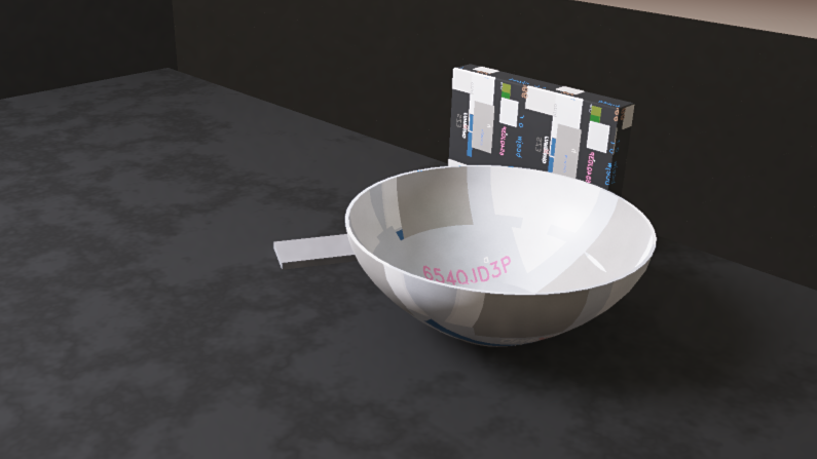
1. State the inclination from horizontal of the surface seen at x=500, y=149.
90 deg.
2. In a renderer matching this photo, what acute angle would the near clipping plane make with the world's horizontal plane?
65 deg.
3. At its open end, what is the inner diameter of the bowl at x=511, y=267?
6.0in.
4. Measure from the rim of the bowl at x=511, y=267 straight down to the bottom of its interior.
2.1in.
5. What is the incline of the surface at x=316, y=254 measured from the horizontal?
2 deg.
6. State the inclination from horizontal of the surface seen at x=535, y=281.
37 deg.
